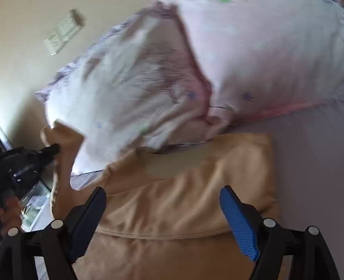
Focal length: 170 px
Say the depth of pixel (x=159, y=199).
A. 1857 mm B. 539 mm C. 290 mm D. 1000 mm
C. 290 mm

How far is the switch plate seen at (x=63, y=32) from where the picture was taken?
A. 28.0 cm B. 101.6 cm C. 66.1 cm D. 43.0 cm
D. 43.0 cm

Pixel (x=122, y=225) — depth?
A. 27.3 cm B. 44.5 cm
A. 27.3 cm

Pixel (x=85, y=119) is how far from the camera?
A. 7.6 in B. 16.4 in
B. 16.4 in

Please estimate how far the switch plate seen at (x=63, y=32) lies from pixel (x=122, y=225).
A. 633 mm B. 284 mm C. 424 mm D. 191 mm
A. 633 mm

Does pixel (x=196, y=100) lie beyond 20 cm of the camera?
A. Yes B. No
A. Yes

